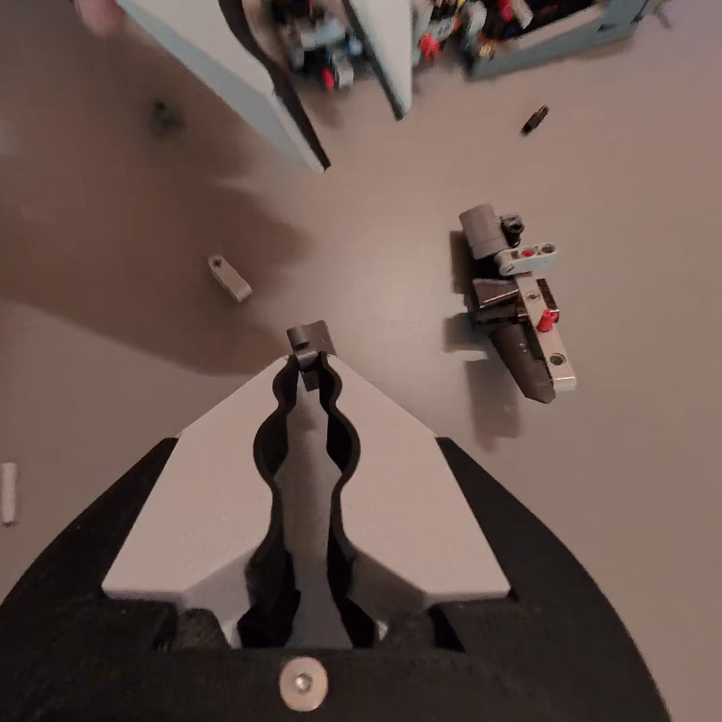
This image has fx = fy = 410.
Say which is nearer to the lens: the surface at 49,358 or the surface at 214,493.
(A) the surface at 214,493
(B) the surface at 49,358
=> (A)
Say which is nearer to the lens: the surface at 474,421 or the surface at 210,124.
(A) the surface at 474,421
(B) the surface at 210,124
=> (A)
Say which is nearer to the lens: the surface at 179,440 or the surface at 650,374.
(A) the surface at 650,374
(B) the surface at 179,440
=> (B)
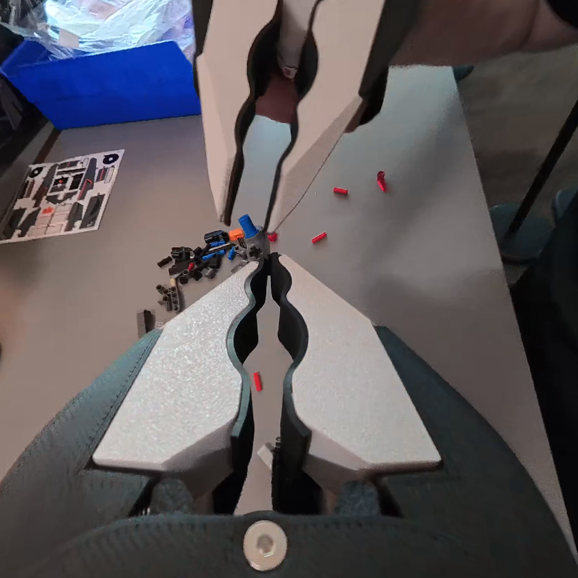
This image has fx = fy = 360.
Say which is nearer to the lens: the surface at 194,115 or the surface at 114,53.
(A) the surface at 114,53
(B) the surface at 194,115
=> (A)
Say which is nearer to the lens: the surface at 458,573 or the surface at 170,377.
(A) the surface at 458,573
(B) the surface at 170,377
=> (A)
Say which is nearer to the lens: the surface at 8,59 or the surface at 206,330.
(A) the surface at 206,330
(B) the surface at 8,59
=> (A)
